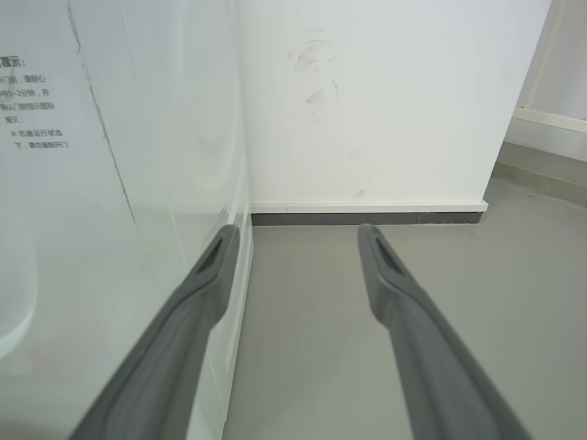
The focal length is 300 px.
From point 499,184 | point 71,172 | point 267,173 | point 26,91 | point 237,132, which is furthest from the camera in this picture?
point 499,184

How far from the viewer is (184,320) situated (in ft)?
0.241

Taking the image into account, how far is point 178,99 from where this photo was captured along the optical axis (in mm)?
275

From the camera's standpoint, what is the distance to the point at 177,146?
0.271 m

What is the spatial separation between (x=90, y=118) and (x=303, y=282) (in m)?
0.634

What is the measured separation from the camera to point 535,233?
87.4 cm

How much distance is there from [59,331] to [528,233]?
1094 millimetres

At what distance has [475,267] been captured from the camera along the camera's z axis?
0.770m

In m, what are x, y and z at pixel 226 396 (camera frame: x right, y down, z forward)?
(-0.106, 0.281, 0.476)

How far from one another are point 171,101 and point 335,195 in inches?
26.29

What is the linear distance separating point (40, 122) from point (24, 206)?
0.062 m

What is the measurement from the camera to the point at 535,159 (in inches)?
45.74

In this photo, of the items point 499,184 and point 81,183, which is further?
point 499,184

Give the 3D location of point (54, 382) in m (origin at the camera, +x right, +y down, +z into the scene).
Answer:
(-0.247, 0.168, 0.302)

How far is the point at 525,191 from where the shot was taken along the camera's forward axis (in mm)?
1080

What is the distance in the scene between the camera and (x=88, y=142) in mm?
161

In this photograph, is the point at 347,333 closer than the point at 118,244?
No

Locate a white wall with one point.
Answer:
[369,91]
